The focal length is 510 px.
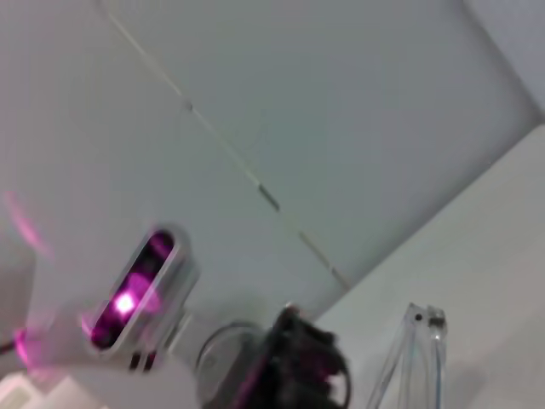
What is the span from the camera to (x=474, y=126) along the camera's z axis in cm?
74.1

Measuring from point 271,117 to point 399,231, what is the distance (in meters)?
0.256

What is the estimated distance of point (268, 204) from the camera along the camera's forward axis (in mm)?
726

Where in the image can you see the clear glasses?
(417,349)

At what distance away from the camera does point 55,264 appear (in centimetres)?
70.5

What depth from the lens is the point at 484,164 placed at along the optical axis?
762 millimetres

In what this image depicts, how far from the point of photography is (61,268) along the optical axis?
2.321 feet

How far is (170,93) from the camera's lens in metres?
0.671

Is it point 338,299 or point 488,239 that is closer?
point 488,239

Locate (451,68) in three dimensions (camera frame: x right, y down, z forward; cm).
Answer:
(23.8, -18.9, 71.4)

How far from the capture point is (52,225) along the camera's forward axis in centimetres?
69.2

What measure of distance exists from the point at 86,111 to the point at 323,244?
0.368 m

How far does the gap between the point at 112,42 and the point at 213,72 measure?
12.7 centimetres

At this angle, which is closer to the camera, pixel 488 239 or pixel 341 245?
pixel 488 239

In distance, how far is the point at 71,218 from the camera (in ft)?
2.275

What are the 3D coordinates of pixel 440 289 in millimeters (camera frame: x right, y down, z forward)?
(194, 99, 619)

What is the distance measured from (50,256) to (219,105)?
305mm
